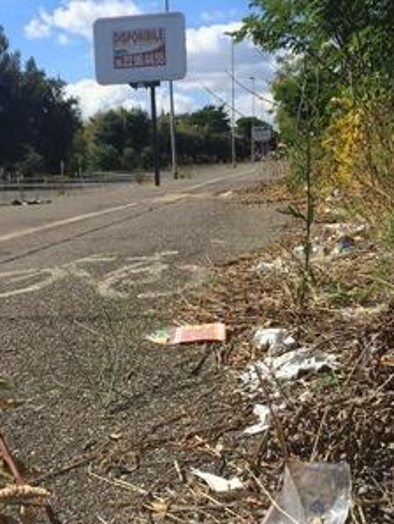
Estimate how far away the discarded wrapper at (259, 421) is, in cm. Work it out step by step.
Opposite edges: (266, 405), (253, 435)
True size ≈ 8.4 cm
Size in the image = √((266 − 253)² + (435 − 405)²) = 33 px
Focal length ≈ 840 px
Distance from the camera = focal length × true size / size in the image = 840 × 8.4 / 33 = 213.8 cm
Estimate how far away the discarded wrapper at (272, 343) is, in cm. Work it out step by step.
Opposite edges: (253, 343), (296, 340)
True size ≈ 14.3 cm
Size in the image = √((296 − 253)² + (343 − 340)²) = 43 px
Distance from the camera = focal length × true size / size in the image = 840 × 14.3 / 43 = 279.3 cm
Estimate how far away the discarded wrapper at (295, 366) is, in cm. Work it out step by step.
Opposite edges: (240, 381), (335, 355)
True size ≈ 29.6 cm
Size in the image = √((335 − 240)² + (381 − 355)²) = 98 px
Distance from the camera = focal length × true size / size in the image = 840 × 29.6 / 98 = 253.7 cm
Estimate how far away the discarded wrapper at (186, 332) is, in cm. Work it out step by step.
Opposite edges: (144, 337), (227, 332)
True size ≈ 31.0 cm
Size in the image = √((227 − 144)² + (337 − 332)²) = 83 px
Distance from the camera = focal length × true size / size in the image = 840 × 31.0 / 83 = 313.7 cm
